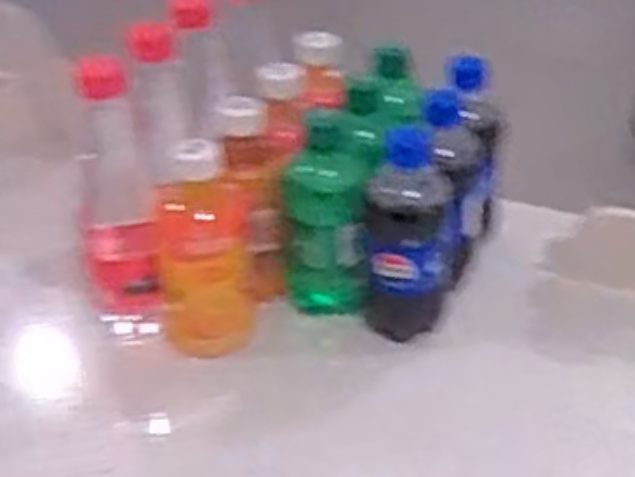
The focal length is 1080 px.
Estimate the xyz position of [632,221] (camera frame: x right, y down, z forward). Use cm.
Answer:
(24.3, -1.3, 81.2)

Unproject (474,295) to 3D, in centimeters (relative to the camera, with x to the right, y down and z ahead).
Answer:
(12.6, 4.5, 85.0)

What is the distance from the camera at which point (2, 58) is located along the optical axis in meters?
0.966

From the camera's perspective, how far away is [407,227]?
763 millimetres

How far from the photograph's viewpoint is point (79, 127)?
101.8cm

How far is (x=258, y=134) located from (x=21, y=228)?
0.842 feet

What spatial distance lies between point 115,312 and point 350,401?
180 mm

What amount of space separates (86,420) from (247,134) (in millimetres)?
227

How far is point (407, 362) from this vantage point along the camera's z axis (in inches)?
30.80

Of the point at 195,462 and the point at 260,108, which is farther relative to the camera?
the point at 260,108

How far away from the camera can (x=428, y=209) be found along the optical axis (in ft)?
2.500

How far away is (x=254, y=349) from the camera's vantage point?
79.9cm

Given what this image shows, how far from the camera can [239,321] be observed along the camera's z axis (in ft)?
2.652

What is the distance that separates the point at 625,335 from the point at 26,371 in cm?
43.7

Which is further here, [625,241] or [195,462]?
[625,241]

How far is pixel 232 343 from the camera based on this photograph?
31.48 inches

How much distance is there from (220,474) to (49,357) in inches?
6.50

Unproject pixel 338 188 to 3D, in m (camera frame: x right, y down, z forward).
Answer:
(0.016, -0.035, 0.768)

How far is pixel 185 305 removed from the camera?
756 mm

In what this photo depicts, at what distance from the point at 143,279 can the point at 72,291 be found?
97mm
